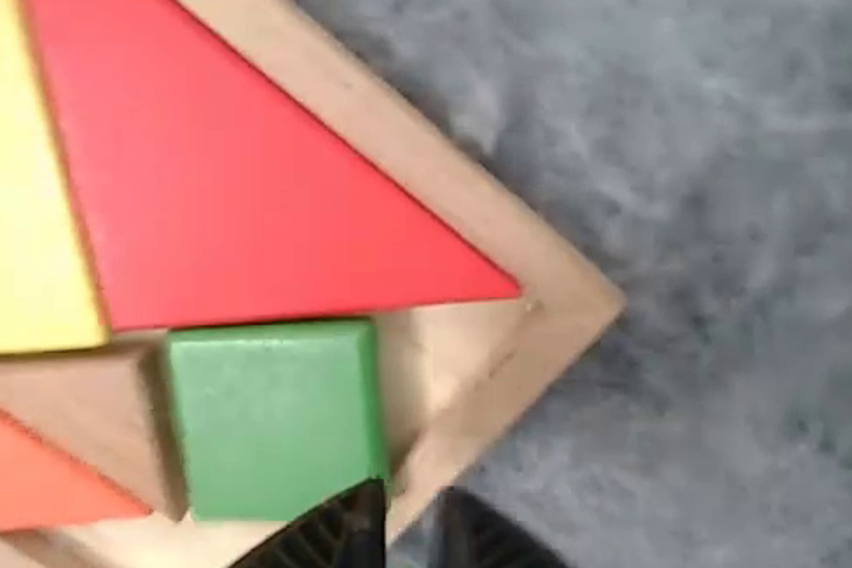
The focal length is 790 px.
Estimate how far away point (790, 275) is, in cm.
14.1
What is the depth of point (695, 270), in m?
0.141
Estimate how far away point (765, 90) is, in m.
0.128
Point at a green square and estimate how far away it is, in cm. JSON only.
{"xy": [278, 420], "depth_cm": 14.1}
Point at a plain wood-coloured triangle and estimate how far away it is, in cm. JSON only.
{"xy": [75, 408], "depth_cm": 14.4}
